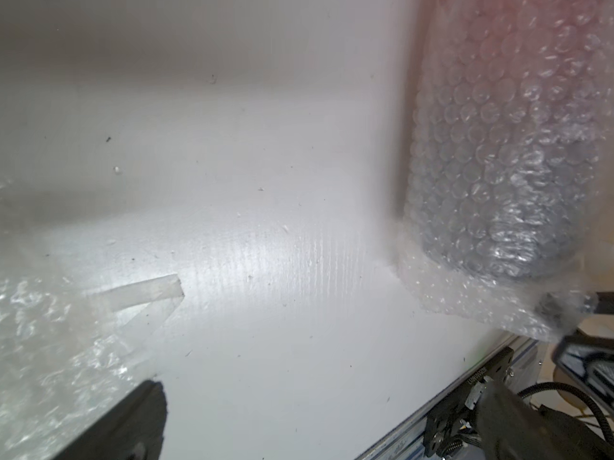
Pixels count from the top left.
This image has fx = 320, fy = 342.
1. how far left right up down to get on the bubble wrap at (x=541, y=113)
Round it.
11 centimeters right / 6 centimeters up
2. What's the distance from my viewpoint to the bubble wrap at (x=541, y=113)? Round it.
16 centimeters
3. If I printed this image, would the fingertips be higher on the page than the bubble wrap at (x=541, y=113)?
no
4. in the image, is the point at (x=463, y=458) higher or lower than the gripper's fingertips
lower
